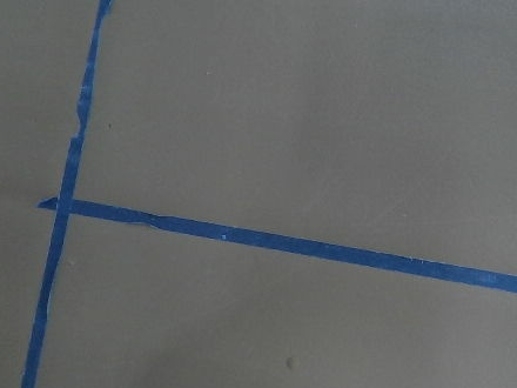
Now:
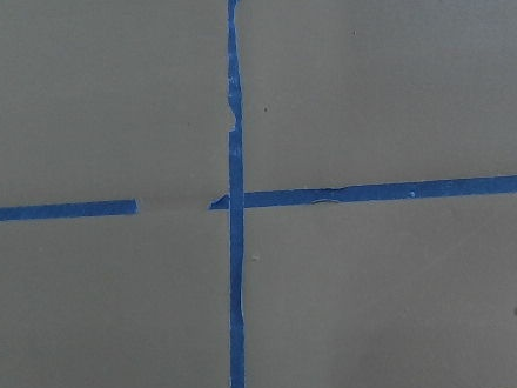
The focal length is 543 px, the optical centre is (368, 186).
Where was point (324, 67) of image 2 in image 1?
[172, 99]
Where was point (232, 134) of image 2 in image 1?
[73, 141]
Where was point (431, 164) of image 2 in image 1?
[247, 213]
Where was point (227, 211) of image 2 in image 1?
[53, 212]
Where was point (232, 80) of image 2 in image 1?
[84, 89]
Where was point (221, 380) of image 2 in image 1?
[15, 367]
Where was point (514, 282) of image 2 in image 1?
[292, 336]
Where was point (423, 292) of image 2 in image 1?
[213, 327]
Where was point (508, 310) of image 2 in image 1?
[281, 359]
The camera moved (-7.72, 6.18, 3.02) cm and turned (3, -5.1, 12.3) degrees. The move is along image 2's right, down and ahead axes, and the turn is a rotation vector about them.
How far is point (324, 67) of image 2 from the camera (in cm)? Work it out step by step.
Match in image 1: (172, 99)
Lens distortion: small
Corrected for the turn = (172, 99) rotated by (-3, 5.1, -12.3) degrees = (215, 167)
Disparity in x = 215 - 324 = -109 px
Pixels from centre = 215 - 368 = -153 px
Depth = (focal length · move right - pixels from centre · move ahead) / disparity = (543 · (-7.72) - (-153) · 3.02) / (-109) = (-4191.96 - (-462.06)) / (-109) = -3729.9 / (-109) = 34.2 cm
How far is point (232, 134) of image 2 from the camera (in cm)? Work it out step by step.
Match in image 1: (73, 141)
Lens distortion: small
Corrected for the turn = (73, 141) rotated by (-3, 5.1, -12.3) degrees = (133, 227)
Disparity in x = 133 - 232 = -99 px
Pixels from centre = 133 - 368 = -235 px
Depth = (focal length · move right - pixels from centre · move ahead) / disparity = (543 · (-7.72) - (-235) · 3.02) / (-99) = (-4191.96 - (-709.7)) / (-99) = -3482.26 / (-99) = 35.2 cm
